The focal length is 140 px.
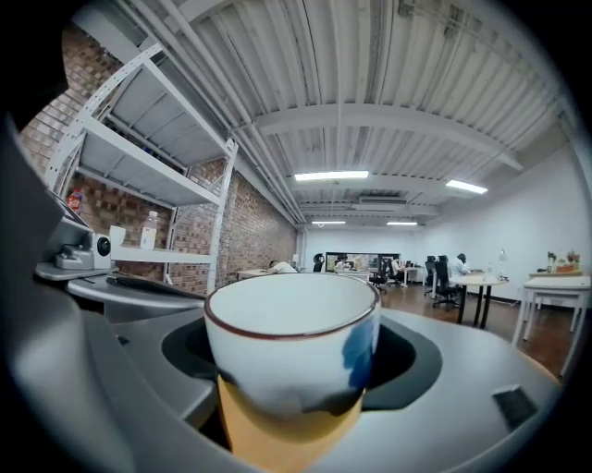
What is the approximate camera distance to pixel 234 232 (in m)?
1.97

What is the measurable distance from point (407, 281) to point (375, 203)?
3.35 meters

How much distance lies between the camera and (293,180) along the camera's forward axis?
298.3cm

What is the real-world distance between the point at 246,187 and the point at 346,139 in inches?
70.27

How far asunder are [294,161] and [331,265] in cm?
421.9

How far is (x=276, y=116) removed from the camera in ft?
4.63

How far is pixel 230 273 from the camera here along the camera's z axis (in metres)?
1.87

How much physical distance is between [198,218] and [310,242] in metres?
3.99

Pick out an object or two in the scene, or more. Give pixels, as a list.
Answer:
- yellow tabletop (277, 434)
- cup (290, 341)

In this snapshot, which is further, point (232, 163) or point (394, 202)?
point (394, 202)

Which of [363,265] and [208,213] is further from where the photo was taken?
[363,265]

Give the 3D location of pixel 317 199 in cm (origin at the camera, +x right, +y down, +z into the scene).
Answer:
(64.8, -113.5, 412.7)

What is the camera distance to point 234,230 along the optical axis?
6.454 feet

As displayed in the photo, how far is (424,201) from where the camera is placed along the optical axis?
332.9 cm

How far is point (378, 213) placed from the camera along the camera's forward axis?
4.22m

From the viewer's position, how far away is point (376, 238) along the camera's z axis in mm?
4440

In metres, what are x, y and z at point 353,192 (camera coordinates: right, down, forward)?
(1.531, -1.169, 3.476)

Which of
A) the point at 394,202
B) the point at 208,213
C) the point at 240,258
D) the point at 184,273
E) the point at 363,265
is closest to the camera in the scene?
the point at 184,273
